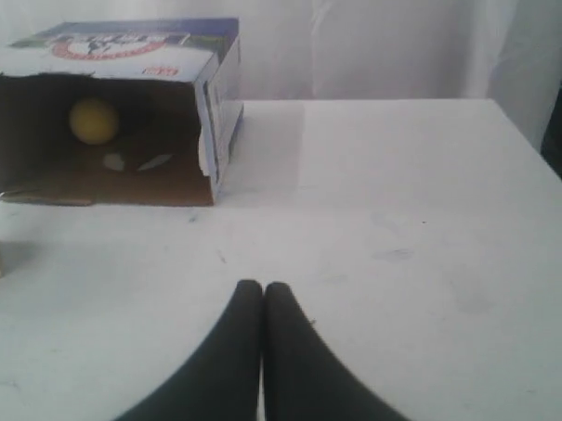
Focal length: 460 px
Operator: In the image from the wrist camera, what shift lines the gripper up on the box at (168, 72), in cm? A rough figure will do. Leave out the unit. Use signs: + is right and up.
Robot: (-8, +3)
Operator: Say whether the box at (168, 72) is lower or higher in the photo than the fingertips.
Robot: higher
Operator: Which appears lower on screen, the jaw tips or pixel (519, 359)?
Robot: pixel (519, 359)
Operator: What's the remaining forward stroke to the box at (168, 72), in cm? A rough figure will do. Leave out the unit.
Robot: 32
